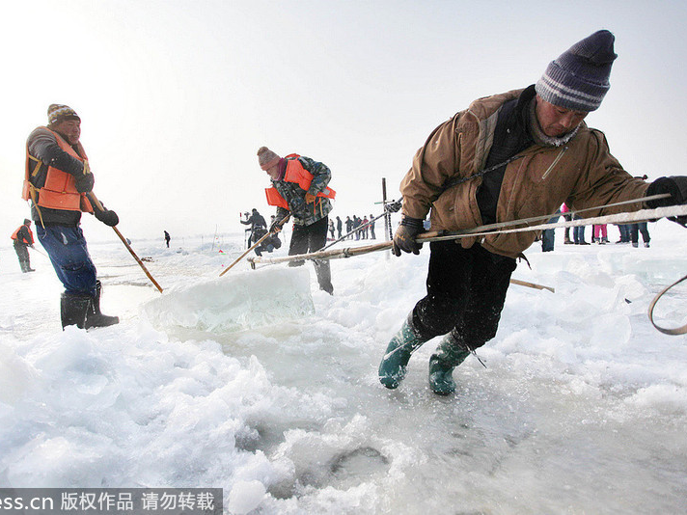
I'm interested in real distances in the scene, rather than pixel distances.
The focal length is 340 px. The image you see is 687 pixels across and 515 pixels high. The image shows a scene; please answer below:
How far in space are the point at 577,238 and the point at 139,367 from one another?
49.1 ft

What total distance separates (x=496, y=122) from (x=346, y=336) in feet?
6.70

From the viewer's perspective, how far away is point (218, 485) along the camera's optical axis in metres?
1.18

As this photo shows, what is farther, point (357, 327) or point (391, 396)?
point (357, 327)

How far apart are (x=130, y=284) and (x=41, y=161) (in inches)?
187

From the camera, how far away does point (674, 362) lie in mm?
2285

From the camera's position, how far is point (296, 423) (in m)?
1.63

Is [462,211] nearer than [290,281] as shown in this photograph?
Yes

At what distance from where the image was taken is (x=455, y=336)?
2.03 metres

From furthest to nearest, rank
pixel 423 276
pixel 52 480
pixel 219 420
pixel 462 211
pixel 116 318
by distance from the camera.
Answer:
pixel 423 276 → pixel 116 318 → pixel 462 211 → pixel 219 420 → pixel 52 480

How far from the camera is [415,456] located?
4.60 ft

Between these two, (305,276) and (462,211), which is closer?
(462,211)

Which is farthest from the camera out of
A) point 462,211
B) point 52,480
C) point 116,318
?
point 116,318

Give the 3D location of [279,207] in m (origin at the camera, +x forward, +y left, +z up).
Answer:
(4.88, 0.93, 0.72)

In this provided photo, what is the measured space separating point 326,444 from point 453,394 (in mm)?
886

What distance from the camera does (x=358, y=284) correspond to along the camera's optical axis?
15.8ft

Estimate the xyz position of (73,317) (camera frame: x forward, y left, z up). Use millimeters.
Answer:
(2837, 2331, -522)

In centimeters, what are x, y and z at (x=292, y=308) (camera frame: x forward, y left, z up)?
(316, 48, -47)

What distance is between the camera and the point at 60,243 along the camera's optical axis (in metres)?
2.70

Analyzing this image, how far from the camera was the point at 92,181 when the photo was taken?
281 cm

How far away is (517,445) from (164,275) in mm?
8698

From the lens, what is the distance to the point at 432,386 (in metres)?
2.04

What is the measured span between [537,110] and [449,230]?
0.67 meters
